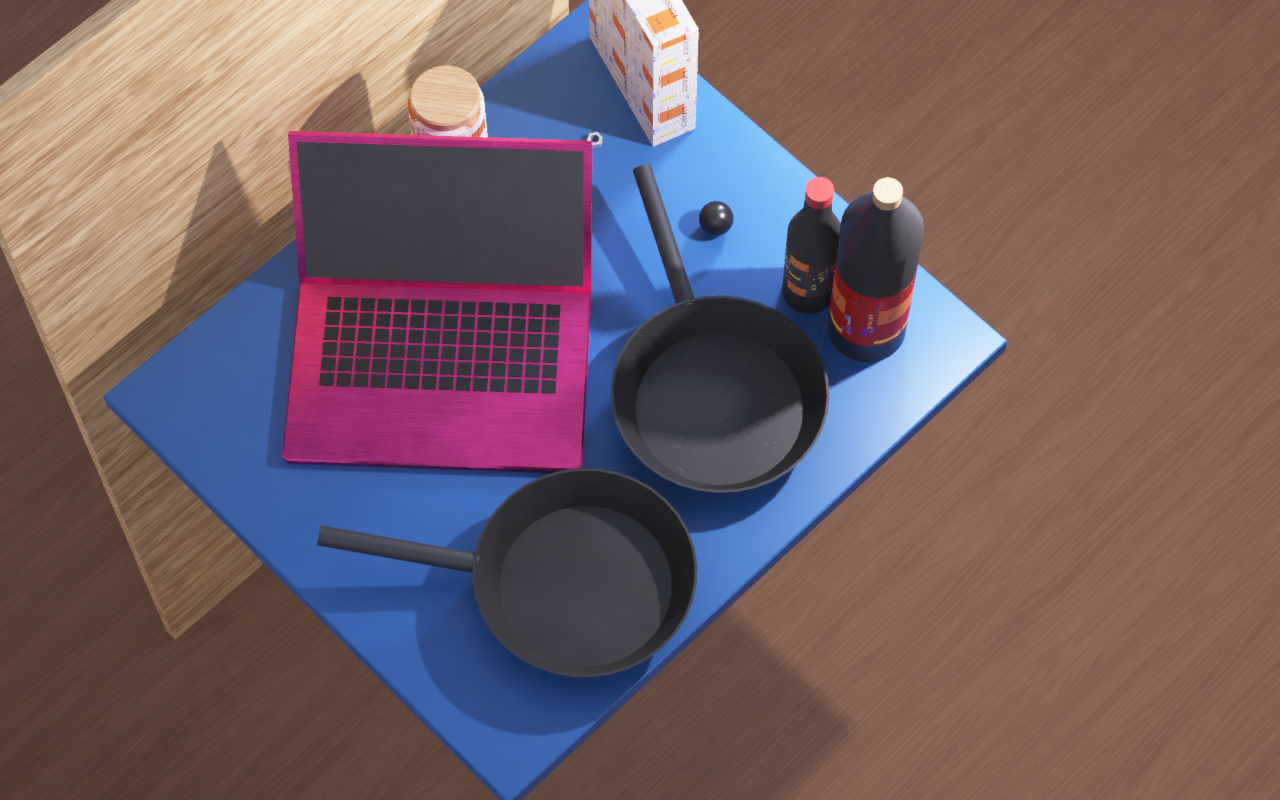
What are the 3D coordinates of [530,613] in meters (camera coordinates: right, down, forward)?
(-0.117, 0.229, 3.042)

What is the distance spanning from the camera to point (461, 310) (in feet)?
10.466

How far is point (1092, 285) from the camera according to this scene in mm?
4213

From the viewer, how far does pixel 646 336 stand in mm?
3152

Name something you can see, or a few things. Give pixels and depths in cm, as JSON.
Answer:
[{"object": "bottle", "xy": [875, 273], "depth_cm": 298.5}, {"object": "pan", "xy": [715, 382], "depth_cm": 316.0}]

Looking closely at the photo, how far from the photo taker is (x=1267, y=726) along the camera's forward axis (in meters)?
3.917

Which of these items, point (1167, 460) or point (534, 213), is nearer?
point (534, 213)

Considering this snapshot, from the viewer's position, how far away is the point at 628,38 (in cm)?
318.8

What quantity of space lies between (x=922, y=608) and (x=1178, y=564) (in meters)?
0.372

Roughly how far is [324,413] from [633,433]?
0.343 m

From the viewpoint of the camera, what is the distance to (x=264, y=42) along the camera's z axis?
3.036 meters

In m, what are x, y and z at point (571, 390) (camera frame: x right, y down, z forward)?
(-0.076, -0.011, 3.147)

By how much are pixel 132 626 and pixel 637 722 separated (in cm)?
72.4

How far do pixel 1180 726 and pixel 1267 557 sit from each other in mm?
290

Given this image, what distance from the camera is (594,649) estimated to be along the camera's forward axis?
9.921 feet

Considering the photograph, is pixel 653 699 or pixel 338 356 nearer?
pixel 338 356

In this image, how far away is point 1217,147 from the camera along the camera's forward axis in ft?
14.153

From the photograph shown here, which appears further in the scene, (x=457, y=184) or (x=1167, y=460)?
(x=1167, y=460)
